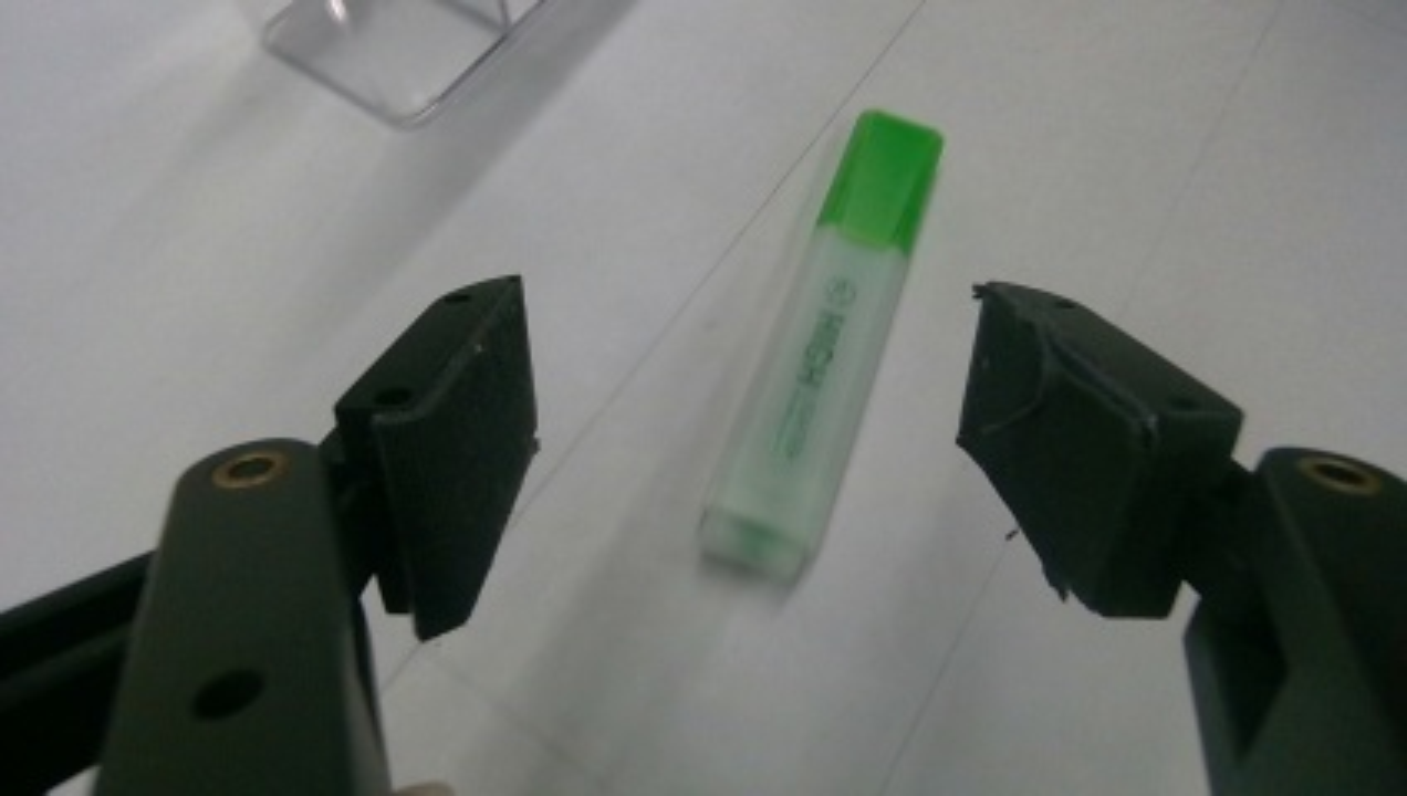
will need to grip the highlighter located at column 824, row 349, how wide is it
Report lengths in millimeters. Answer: Just about 26mm.
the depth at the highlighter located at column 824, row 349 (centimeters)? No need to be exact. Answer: Maybe 16cm.
